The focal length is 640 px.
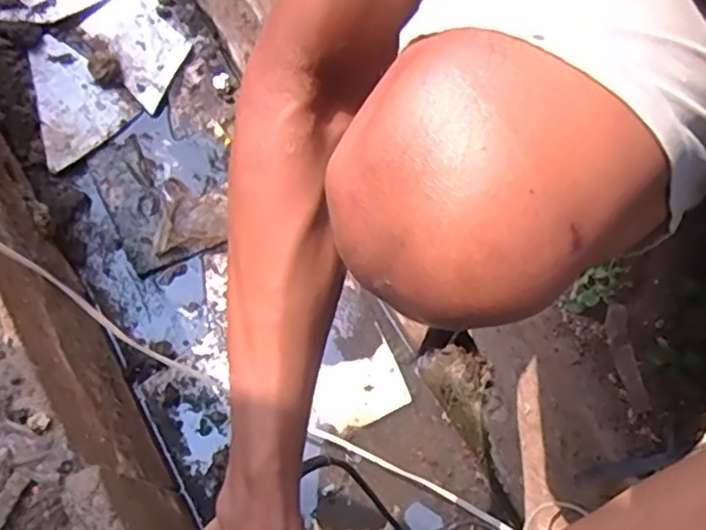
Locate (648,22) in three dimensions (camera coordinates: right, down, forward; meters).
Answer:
(0.114, -0.093, 0.251)

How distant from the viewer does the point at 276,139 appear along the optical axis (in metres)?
0.35

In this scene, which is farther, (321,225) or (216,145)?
(216,145)

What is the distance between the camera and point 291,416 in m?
0.36

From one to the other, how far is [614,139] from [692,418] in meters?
0.45

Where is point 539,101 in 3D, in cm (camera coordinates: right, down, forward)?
(6.4, -5.5, 22.1)

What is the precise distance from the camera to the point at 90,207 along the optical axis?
1017 millimetres

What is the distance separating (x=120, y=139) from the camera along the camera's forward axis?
106.8cm

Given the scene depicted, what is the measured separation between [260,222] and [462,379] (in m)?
0.52

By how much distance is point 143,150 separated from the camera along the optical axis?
41.65 inches

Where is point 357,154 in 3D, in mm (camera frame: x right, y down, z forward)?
(2, -40, 243)

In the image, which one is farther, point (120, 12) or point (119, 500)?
point (120, 12)

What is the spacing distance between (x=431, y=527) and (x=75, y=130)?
0.82 meters

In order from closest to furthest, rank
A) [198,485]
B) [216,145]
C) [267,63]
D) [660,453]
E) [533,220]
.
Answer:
[533,220] → [267,63] → [660,453] → [198,485] → [216,145]

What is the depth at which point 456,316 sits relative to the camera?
0.762 feet

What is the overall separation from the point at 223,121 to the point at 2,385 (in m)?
0.62

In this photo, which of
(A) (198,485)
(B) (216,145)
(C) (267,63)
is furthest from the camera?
(B) (216,145)

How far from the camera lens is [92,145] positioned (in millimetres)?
1067

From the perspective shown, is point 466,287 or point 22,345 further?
point 22,345

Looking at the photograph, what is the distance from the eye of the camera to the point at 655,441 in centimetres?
56.2

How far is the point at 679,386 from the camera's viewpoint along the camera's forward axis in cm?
58.4

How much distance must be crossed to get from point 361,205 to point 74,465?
43.0cm

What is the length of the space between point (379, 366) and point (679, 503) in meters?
0.62
